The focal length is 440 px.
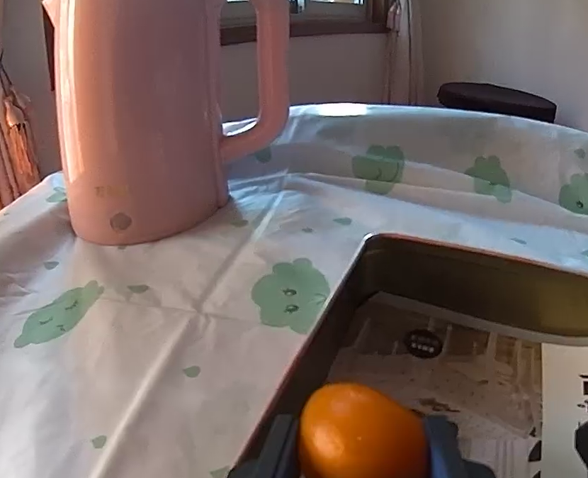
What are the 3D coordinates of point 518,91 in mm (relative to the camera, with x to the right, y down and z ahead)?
(1143, -836, 1995)

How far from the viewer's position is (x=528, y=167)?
1.157 ft

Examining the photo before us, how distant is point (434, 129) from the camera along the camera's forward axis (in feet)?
1.25

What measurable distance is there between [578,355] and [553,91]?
2.42 metres

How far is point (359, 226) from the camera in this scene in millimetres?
313

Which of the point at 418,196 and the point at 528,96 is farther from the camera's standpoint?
the point at 528,96

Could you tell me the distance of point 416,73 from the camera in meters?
2.19

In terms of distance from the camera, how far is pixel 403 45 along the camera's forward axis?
6.880 ft

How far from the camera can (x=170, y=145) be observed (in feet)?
1.01

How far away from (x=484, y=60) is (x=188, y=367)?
8.256 feet

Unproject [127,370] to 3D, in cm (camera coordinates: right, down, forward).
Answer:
(-8.4, 6.1, 19.7)

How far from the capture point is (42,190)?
1.265 feet

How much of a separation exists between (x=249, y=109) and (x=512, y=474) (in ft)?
4.80

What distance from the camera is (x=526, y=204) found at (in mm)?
318

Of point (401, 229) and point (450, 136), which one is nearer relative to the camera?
point (401, 229)

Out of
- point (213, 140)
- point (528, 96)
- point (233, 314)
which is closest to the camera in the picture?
point (233, 314)

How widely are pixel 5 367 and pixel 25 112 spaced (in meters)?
0.70

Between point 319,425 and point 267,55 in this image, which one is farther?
point 267,55

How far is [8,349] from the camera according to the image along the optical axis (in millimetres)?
218

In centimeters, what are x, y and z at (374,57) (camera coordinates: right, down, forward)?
(37.8, -95.6, 208.6)

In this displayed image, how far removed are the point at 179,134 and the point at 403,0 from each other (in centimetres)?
215.6

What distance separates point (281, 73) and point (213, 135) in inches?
2.78

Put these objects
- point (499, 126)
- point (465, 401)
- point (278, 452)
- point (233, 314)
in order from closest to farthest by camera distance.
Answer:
point (278, 452) < point (465, 401) < point (233, 314) < point (499, 126)
